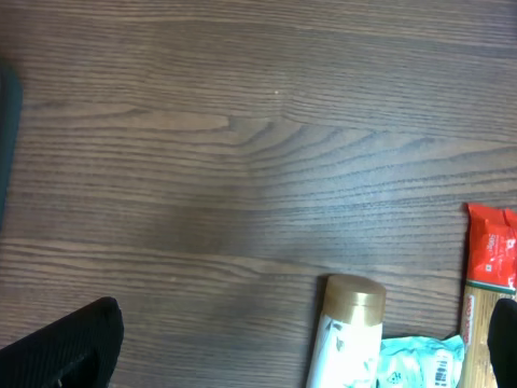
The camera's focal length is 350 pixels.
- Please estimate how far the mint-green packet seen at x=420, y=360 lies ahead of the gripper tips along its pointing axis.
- The mint-green packet seen at x=420, y=360 is 123 millimeters ahead.
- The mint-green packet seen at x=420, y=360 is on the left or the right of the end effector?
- From what I can see, right.
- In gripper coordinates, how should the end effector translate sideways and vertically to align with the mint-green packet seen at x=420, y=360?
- You'd move 98 millimeters to the right and 172 millimeters down.
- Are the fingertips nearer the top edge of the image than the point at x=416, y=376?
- Yes.
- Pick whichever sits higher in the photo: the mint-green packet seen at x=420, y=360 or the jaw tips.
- In the photo, the jaw tips appear higher than the mint-green packet seen at x=420, y=360.
